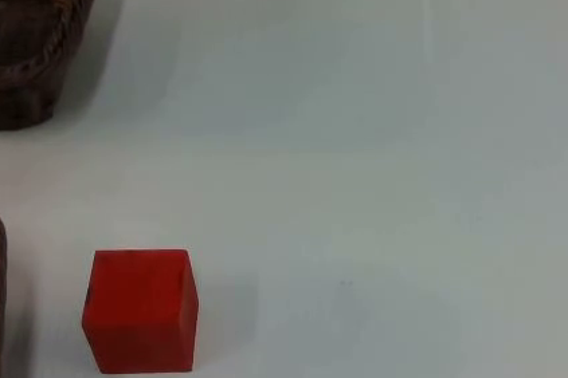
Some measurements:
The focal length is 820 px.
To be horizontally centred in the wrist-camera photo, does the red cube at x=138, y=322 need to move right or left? right
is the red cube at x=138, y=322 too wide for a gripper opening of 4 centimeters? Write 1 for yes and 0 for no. 1
